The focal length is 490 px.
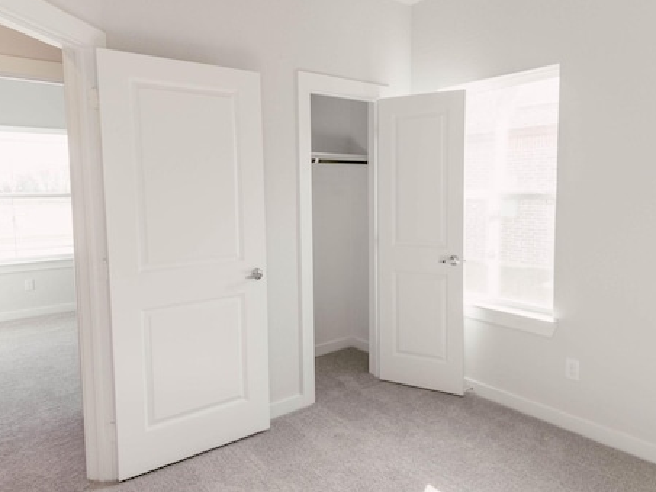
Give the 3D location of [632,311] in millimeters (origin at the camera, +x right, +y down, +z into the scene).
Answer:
(1637, 352, 2548)

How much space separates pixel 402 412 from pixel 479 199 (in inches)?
61.3

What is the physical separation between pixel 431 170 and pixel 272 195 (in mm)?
1107

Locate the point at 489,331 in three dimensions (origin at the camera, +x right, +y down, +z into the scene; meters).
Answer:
(1.11, 0.59, 3.32)

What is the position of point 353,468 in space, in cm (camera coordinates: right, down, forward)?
(14, 115, 255)

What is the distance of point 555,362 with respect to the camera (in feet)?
9.63

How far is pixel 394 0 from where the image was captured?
11.9 ft

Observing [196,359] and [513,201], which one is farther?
[513,201]

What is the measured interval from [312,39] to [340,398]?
2.42m

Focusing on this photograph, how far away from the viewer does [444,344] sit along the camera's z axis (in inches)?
135

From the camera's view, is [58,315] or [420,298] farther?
[58,315]

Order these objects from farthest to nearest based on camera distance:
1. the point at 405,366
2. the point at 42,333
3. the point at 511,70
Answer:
1. the point at 42,333
2. the point at 405,366
3. the point at 511,70

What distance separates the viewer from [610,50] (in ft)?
8.38

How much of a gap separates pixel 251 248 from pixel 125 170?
2.58ft

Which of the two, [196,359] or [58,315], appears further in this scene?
[58,315]

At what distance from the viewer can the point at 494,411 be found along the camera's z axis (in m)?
3.15

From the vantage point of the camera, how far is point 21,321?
5865mm

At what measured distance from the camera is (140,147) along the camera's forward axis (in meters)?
2.49

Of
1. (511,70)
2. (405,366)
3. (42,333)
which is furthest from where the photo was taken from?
(42,333)

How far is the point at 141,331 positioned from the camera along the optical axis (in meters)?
2.55

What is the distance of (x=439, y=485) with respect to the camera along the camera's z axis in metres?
2.37

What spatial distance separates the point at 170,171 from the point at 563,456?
256 centimetres

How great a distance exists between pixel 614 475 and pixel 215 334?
2194 millimetres
